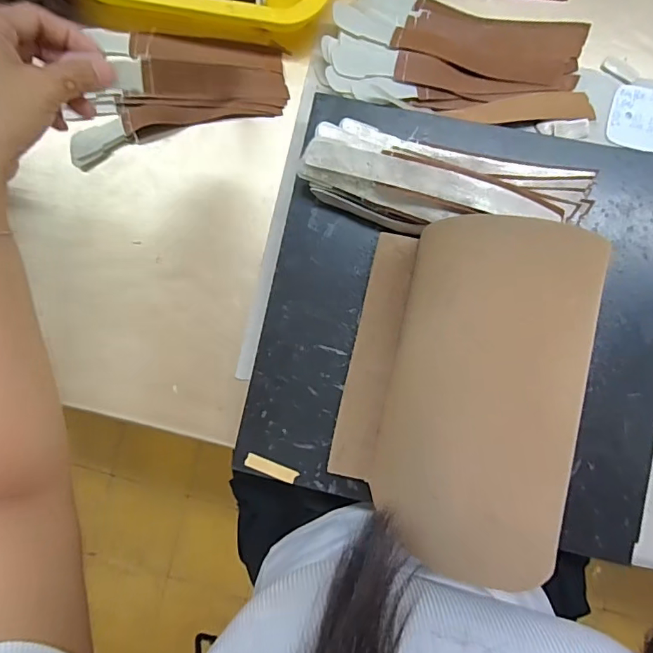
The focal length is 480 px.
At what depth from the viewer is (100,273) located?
44.0 cm

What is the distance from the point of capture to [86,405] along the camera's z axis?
431 millimetres

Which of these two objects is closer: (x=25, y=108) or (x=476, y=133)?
(x=25, y=108)

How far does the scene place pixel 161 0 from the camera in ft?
1.321

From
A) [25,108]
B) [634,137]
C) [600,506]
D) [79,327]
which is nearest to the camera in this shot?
[25,108]

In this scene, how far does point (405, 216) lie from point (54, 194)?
331 mm

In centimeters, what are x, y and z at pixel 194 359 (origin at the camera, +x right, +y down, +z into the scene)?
(-11.6, 2.9, 43.2)

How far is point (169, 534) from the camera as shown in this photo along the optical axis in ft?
3.943

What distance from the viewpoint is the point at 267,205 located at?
42.7cm

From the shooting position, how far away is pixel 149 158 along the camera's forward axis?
0.439 m

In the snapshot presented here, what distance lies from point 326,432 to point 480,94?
1.006 feet

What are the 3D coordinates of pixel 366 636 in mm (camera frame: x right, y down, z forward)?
(17, 128, 203)

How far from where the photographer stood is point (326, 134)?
1.072ft

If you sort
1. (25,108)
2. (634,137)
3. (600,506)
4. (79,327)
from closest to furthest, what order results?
(25,108) < (600,506) < (634,137) < (79,327)

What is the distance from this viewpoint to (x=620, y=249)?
342 millimetres

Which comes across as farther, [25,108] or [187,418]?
[187,418]

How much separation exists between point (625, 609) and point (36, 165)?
1337 mm

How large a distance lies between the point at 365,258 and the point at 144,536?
3.695 ft

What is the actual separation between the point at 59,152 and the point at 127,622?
115.0cm

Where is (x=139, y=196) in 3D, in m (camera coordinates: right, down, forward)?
(-0.170, -0.120, 0.441)

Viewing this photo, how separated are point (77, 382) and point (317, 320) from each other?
8.93 inches

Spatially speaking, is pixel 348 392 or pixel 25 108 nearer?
pixel 25 108

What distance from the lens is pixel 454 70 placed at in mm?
386
